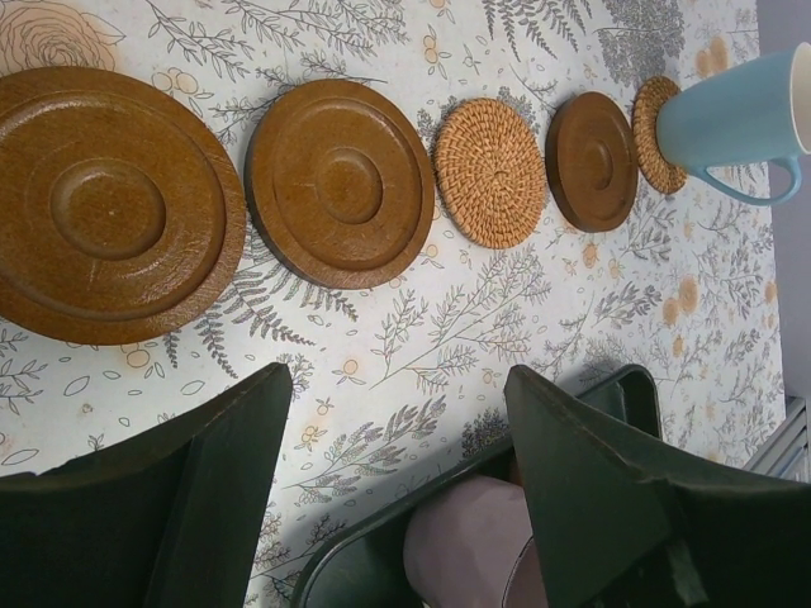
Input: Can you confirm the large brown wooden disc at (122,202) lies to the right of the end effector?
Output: no
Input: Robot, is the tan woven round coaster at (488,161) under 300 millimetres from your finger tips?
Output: yes
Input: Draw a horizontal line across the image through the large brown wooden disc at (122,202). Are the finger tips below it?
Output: yes
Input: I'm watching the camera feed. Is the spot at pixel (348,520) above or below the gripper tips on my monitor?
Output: below
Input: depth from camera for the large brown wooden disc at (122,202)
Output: ~203 millimetres
